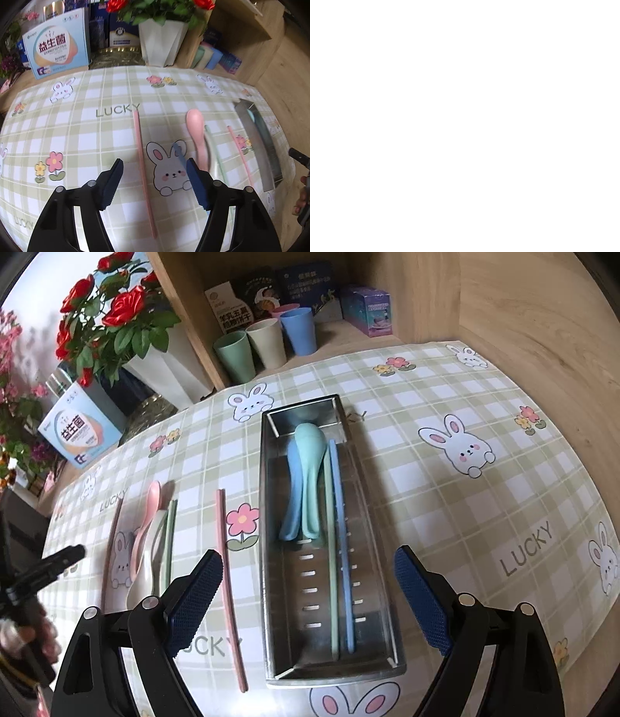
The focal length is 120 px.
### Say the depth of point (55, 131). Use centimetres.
17.8 centimetres

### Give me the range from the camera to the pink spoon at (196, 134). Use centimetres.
21.9 centimetres

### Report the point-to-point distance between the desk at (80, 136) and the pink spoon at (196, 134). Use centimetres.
21.8 centimetres

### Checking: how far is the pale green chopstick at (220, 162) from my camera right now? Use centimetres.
20.7 centimetres

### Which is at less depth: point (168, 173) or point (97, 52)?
point (168, 173)

